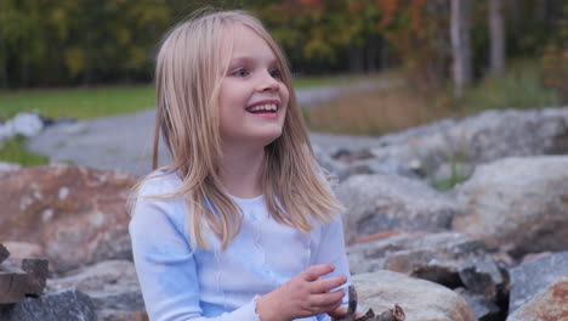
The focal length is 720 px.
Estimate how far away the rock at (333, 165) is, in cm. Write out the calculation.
Opposite edges: (313, 149), (349, 176)
True span ≈ 30.9 cm
Span in the image = √((349 - 313)² + (176 - 149)²) = 45 px
Depth = focal length · true span / span in the image = 720 · 30.9 / 45 = 494.4 cm
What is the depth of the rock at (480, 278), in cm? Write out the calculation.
Opposite edges: (459, 276), (508, 276)
True span ≈ 20.2 cm
Span in the image = 508 - 459 = 49 px
Depth = focal length · true span / span in the image = 720 · 20.2 / 49 = 296.8 cm
